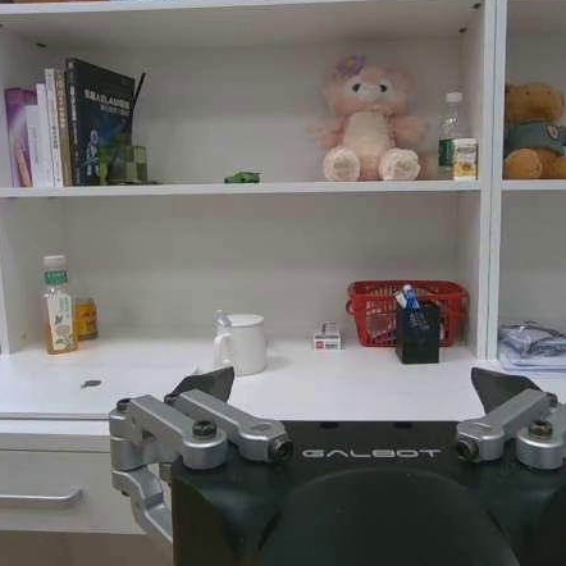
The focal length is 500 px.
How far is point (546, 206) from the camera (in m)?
1.165
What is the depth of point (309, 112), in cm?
117.1
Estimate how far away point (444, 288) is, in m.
1.181
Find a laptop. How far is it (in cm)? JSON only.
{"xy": [49, 392], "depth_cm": 81.1}
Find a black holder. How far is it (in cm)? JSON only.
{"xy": [419, 329], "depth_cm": 95.2}
